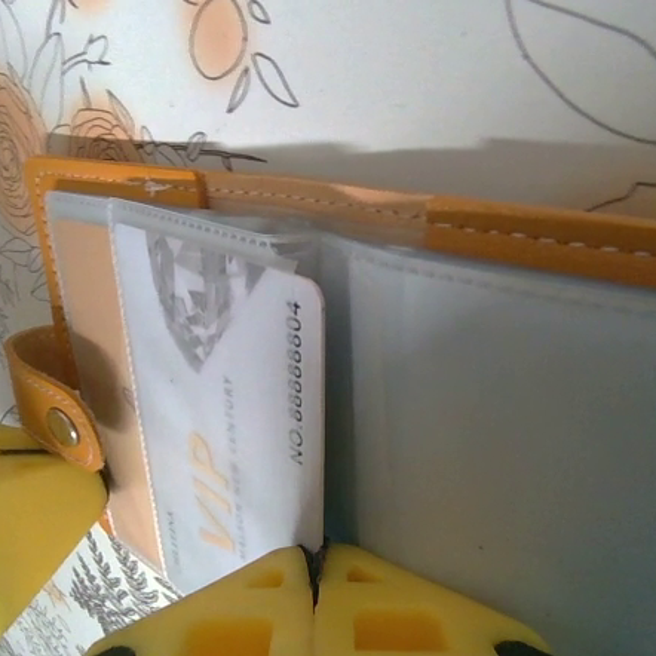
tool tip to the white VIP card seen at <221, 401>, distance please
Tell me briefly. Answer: Roughly 3.2cm.
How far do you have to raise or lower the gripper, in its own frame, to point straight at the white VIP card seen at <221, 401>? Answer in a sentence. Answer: Go 2.6cm up.
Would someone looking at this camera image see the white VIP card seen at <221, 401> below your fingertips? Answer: No.
